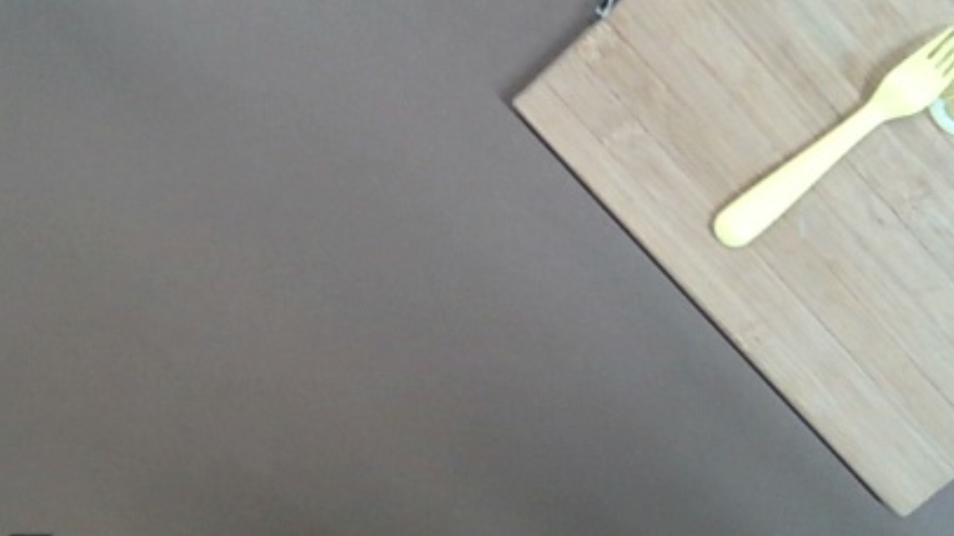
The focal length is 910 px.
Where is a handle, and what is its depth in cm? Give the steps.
Location: (781, 189)
Edges: (720, 241), (871, 106)
Span in the image = sqrt((871 - 720)^2 + (241 - 106)^2) = 203 px
Real span ≈ 10.5 cm
Distance from the camera = focal length * real span / span in the image = 910 * 10.5 / 203 = 47.1 cm
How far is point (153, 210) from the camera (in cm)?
52.4
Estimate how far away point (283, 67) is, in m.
0.508
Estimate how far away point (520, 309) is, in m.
0.524
